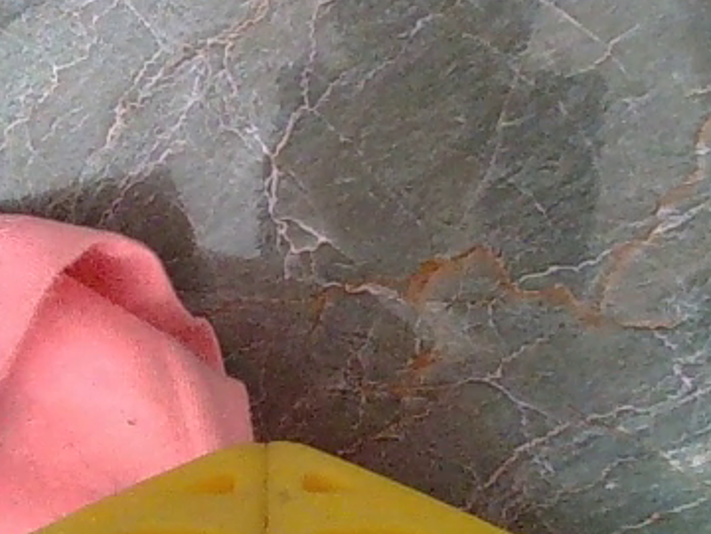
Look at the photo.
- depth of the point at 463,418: 13.4 centimeters
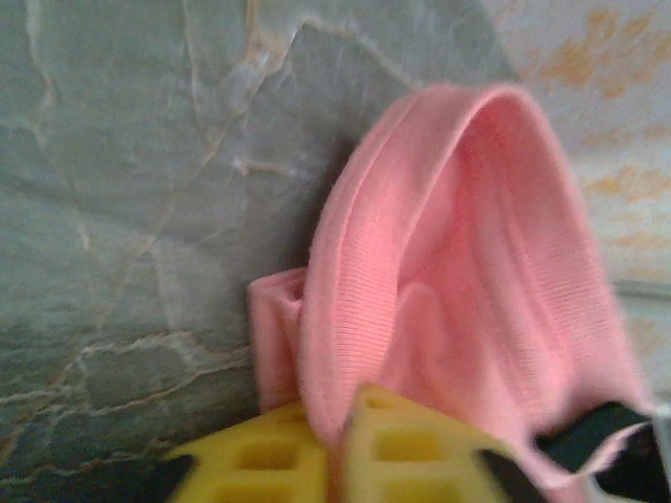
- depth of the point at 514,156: 10.9 centimeters
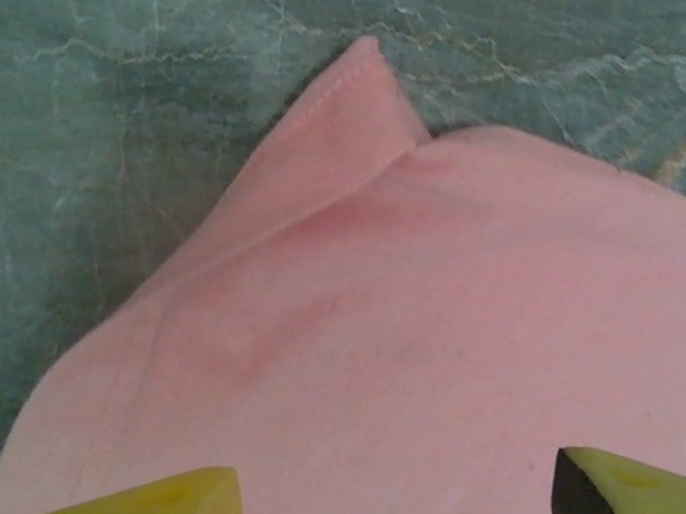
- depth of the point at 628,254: 18.1 centimeters
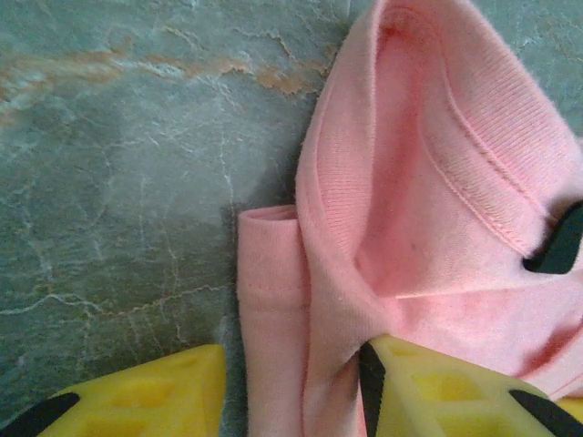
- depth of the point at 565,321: 13.2 centimeters
